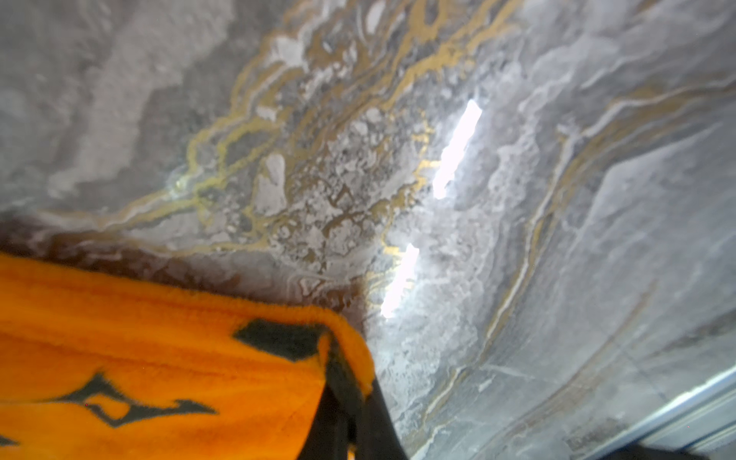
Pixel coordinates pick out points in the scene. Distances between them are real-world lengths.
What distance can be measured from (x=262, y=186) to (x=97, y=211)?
0.156ft

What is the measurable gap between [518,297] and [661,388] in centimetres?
9.2

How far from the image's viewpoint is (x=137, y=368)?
8.7 centimetres

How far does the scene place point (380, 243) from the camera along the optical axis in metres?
0.076

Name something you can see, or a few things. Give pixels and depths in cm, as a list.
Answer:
- pillowcase (160, 378): 8.8 cm

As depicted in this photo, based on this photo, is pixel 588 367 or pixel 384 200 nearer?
pixel 384 200

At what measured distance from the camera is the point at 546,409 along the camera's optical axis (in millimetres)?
120

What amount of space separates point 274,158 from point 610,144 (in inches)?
3.27

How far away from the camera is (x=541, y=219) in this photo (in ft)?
0.238

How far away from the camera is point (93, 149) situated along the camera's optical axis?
0.063 metres

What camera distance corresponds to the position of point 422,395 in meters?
0.115

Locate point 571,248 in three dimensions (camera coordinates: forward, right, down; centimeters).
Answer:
(7.7, 6.4, 0.6)

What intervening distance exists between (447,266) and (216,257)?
0.071 meters

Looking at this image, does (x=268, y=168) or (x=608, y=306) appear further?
(x=608, y=306)

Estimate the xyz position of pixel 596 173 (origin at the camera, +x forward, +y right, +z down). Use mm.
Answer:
(67, 62, -13)

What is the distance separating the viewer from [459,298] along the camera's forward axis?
0.284 ft

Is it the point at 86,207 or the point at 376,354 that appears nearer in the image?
the point at 86,207

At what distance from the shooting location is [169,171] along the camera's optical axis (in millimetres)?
66
